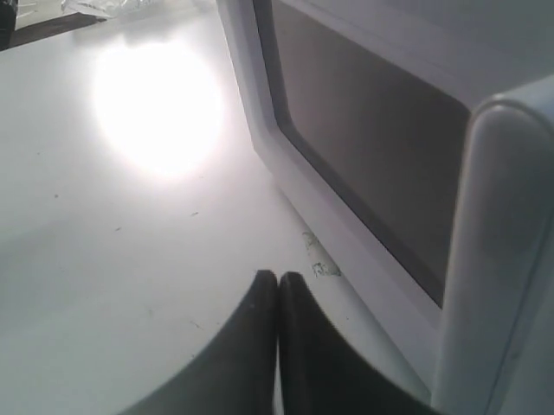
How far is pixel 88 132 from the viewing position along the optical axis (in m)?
0.543

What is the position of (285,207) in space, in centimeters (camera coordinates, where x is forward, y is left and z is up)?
(40.1, -0.9, -1.7)

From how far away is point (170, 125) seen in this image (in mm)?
529

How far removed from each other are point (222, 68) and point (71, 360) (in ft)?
1.458

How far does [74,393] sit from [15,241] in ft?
0.600

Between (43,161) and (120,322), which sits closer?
(120,322)

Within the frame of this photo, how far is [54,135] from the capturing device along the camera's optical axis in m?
0.552

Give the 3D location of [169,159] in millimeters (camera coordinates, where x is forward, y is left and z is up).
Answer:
(474, 118, 34)

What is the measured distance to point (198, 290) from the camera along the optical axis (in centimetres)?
34.6

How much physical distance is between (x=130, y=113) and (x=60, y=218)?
19.1 centimetres

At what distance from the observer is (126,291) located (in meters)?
0.354

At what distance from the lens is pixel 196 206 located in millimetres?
412

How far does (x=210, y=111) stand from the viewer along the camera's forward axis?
541mm

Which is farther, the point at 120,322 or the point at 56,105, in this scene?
the point at 56,105

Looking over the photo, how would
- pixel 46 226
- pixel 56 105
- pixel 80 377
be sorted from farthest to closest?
pixel 56 105 > pixel 46 226 > pixel 80 377

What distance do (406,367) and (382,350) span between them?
1.9 centimetres

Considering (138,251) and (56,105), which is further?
(56,105)

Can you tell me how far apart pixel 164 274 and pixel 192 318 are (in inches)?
2.06

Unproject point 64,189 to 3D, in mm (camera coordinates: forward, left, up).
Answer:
(461, 227, 0)

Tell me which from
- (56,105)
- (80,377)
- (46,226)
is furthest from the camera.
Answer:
(56,105)

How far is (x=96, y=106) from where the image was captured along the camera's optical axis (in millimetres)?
595

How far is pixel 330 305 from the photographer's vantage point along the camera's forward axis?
31.9cm

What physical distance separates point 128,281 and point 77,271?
0.051 metres
